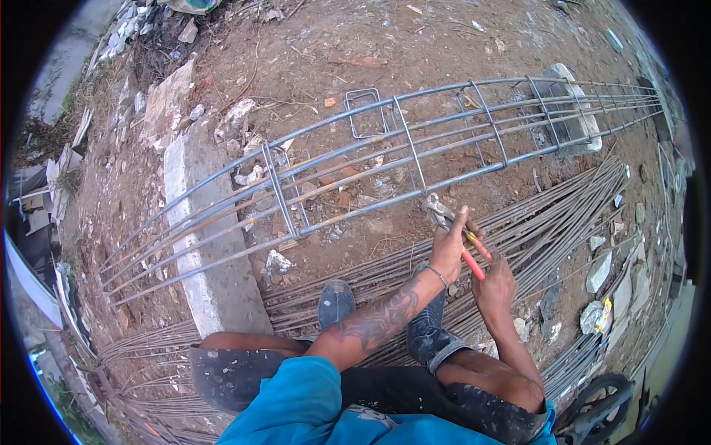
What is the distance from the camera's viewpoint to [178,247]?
414 mm

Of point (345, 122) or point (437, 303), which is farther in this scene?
point (345, 122)

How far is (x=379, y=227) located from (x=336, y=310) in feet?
0.804

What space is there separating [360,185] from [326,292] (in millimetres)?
291

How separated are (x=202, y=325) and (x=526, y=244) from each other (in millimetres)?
948

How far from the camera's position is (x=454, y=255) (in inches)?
12.67

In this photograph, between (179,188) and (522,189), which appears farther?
(522,189)

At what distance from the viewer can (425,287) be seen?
325 millimetres

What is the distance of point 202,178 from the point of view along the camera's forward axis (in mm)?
468

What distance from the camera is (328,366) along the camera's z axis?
0.844ft

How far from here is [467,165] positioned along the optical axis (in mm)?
577

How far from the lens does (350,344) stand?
0.296 metres

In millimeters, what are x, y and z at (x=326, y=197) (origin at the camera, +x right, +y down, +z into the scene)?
(-78, -82, 607)

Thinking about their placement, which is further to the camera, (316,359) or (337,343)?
(337,343)

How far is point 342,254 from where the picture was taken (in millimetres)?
620

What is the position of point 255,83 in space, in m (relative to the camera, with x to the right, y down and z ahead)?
(-0.339, -0.488, 0.607)

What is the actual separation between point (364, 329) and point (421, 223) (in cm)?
37.6

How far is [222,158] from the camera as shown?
1.869ft

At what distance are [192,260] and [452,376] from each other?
54.9cm

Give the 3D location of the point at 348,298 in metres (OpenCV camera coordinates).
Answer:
(-0.016, 0.172, 0.538)

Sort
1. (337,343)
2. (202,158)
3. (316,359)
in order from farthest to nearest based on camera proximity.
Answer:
(202,158)
(337,343)
(316,359)

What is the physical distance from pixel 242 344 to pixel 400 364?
1.595 ft

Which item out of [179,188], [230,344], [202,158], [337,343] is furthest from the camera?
[202,158]
